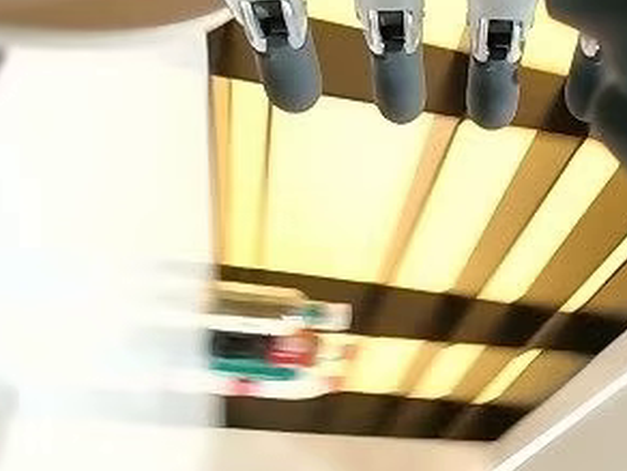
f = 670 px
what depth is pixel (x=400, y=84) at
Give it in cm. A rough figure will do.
18 cm

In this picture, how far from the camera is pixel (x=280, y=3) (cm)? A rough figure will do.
15 cm

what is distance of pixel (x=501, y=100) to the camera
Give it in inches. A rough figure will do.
8 in

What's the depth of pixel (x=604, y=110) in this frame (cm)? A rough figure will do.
7 cm

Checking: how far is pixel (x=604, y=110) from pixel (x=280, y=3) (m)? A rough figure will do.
0.10 m

